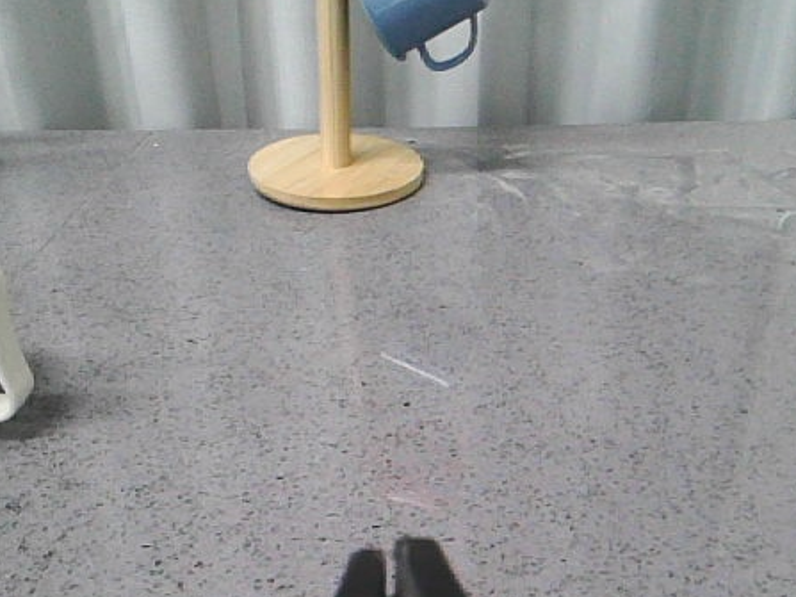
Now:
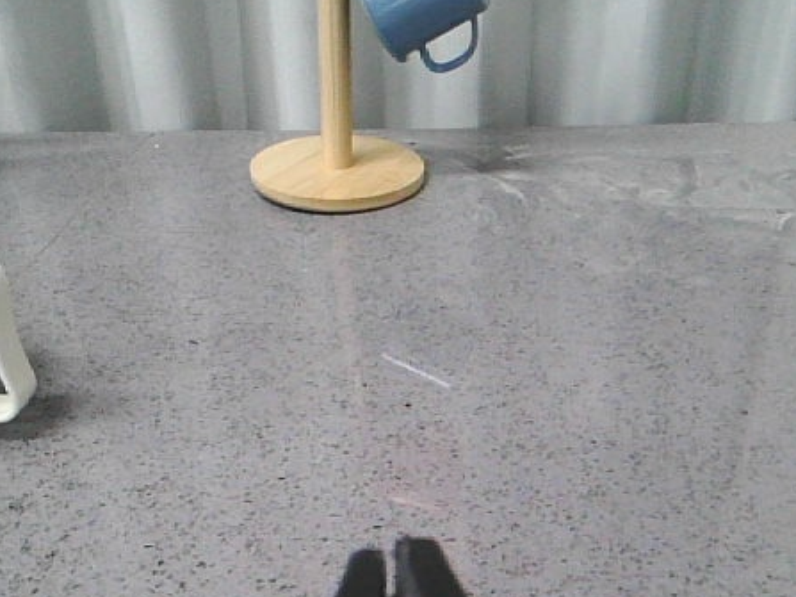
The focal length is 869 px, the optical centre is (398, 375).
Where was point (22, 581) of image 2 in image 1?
[19, 582]
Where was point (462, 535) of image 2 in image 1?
[460, 535]
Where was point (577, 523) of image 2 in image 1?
[577, 522]
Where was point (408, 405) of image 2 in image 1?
[407, 404]
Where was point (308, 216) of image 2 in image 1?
[307, 215]
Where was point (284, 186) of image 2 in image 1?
[282, 184]
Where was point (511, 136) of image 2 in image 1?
[511, 134]
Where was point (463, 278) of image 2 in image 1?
[462, 277]
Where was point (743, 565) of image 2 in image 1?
[743, 565]
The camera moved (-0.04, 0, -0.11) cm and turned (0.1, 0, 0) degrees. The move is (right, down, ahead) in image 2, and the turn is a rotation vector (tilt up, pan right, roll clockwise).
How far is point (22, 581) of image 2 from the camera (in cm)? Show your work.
In image 1: (19, 582)
Lens distortion: small
Without the rotation = (19, 582) rotated by (-0.1, 0, 0) degrees = (19, 584)
Parallax in x = 19 - 22 = -3 px, too small to triangulate
Depth by eye ~ 30.2 cm
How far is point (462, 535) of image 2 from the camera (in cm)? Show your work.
In image 1: (460, 535)
Lens distortion: small
Without the rotation = (460, 535) rotated by (-0.1, 0, 0) degrees = (460, 537)
Parallax in x = 460 - 462 = -2 px, too small to triangulate
Depth by eye ~ 31.5 cm
